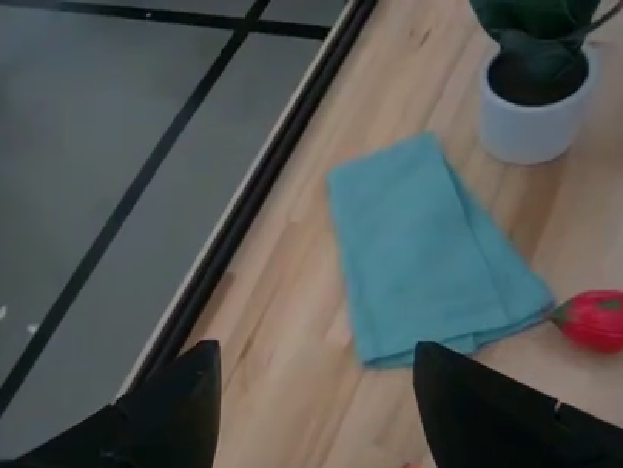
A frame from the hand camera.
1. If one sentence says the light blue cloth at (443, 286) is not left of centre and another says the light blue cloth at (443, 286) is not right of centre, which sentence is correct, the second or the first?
the first
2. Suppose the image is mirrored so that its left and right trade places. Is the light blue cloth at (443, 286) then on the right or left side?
left
